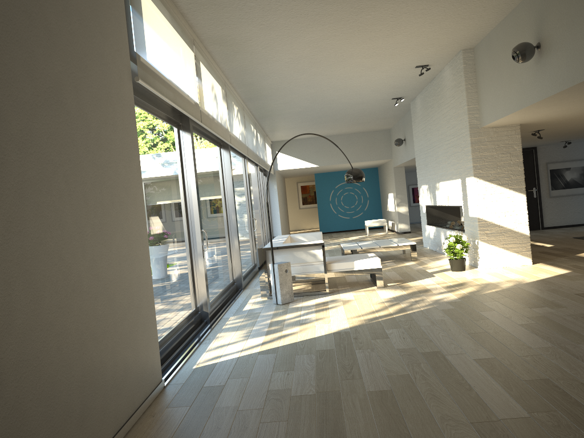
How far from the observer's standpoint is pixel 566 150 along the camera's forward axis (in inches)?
465

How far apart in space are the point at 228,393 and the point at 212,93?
156 inches

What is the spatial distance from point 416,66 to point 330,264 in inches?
135

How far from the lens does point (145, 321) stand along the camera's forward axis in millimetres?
3194

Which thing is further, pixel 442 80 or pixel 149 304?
pixel 442 80

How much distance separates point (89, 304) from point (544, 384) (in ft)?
8.18

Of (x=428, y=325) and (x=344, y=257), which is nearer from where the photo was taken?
(x=428, y=325)

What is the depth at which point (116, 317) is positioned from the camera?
2.75m

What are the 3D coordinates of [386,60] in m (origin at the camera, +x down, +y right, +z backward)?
(-2.15, 1.33, -7.14)

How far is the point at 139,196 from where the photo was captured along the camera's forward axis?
130 inches

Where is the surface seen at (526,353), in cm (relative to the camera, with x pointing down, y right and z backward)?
(94, 156, -338)

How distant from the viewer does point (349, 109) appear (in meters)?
10.8

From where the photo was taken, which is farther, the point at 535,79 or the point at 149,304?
the point at 535,79

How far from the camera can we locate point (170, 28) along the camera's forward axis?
441 cm

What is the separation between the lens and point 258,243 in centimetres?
1001

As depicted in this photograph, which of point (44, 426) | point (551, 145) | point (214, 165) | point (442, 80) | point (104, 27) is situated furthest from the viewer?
point (551, 145)

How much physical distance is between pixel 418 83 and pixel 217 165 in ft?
13.6

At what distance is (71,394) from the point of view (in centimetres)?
220

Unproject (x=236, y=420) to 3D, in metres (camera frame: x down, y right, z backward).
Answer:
(1.13, -0.30, -2.76)

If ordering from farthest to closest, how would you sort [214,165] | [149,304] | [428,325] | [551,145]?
[551,145] > [214,165] > [428,325] > [149,304]

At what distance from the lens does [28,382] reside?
1894 millimetres

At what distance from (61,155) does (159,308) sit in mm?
2144

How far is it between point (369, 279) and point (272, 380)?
3.97m
